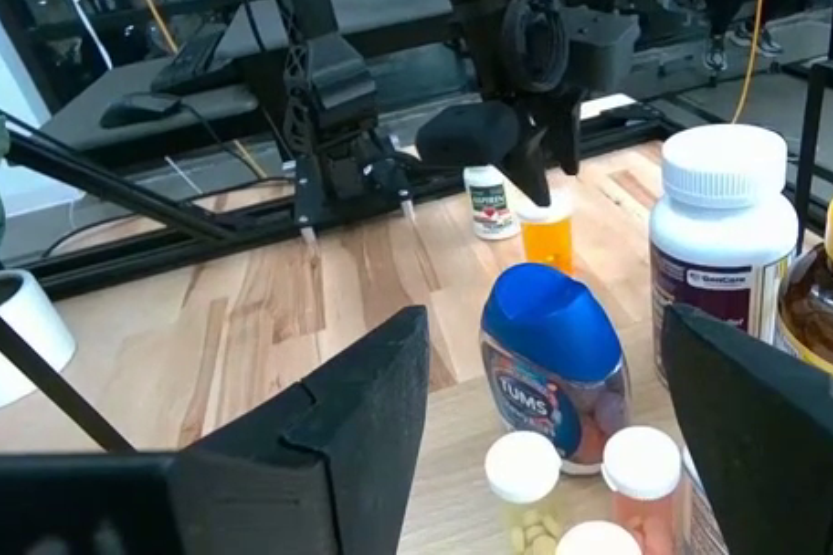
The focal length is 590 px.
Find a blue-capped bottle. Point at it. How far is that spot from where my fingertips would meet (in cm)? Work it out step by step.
Where the fingertips would meet: pixel (556, 329), depth ≈ 10.9 cm
Blue-capped bottle: pixel (554, 362), depth ≈ 23.1 cm
Ahead = object depth − fingertip depth = 23.1 − 10.9 = 12.2 cm
Right of the fingertips ≈ 1.1 cm
Down from the fingertips ≈ 3.4 cm
Distance = √(ahead² + right² + down²) = √(12.2² + 1.1² + 3.4²) = 12.7 cm
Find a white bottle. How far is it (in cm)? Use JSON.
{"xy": [726, 227], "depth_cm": 24.2}
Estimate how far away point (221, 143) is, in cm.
88.3
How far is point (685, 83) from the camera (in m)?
3.34
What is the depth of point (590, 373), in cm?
23.0
